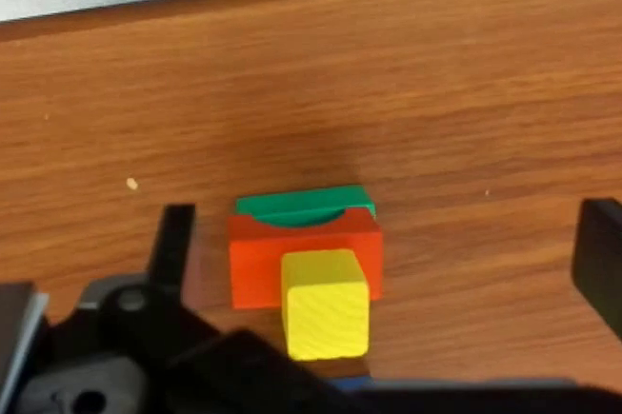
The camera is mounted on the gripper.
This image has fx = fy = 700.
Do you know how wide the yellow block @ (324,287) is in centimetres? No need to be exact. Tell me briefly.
The yellow block @ (324,287) is approximately 3 centimeters in width.

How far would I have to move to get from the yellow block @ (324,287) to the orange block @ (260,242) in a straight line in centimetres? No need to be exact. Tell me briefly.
The distance from the yellow block @ (324,287) to the orange block @ (260,242) is 4 centimeters.

